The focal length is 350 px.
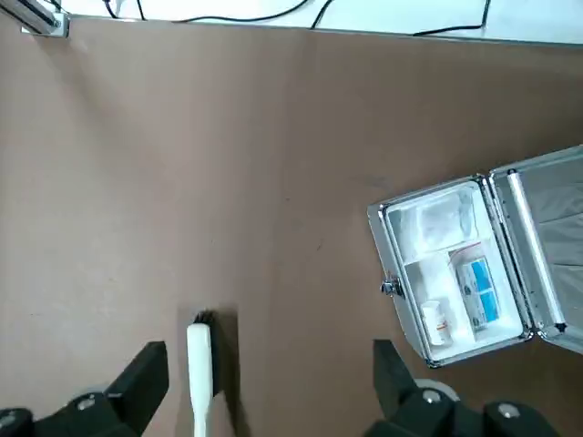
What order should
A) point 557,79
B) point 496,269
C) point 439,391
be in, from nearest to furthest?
point 439,391
point 496,269
point 557,79

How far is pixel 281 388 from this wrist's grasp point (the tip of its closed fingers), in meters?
0.53

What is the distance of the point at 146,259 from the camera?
0.63 meters

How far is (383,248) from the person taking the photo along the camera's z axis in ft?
1.81

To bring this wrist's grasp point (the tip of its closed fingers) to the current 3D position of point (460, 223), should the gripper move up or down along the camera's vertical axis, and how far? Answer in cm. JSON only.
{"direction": "up", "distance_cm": 5.0}

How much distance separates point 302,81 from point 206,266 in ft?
1.21

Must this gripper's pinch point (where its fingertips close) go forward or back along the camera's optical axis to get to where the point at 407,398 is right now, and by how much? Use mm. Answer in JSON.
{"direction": "back", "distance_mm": 58}

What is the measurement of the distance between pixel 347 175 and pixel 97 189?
45.1 centimetres

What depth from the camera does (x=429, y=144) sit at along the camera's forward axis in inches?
24.20

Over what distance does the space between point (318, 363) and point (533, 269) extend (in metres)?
0.37

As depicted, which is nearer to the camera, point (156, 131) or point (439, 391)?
point (439, 391)

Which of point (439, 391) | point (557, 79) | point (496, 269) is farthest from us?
point (557, 79)

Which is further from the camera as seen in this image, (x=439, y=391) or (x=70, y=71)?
(x=70, y=71)

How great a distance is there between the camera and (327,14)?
62.3cm

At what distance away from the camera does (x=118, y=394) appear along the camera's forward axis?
0.10 metres

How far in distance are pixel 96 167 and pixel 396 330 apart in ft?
2.01

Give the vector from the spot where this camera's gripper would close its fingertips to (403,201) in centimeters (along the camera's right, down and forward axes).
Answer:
(16.5, -8.1, 34.5)

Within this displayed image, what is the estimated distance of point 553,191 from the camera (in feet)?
1.42

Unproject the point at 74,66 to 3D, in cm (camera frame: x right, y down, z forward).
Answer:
(-39.6, -28.0, 63.4)

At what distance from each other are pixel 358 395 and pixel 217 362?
257mm

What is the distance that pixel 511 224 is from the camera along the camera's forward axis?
1.604ft

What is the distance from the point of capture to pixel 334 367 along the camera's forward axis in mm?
622

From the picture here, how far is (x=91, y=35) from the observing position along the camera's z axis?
2.077ft

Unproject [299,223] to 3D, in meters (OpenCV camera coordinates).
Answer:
(0.012, 0.006, 0.623)

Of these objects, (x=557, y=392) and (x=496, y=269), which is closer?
(x=496, y=269)

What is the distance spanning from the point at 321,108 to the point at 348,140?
0.07 metres

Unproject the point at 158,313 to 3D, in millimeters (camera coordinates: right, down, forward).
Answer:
(-242, 169, 632)
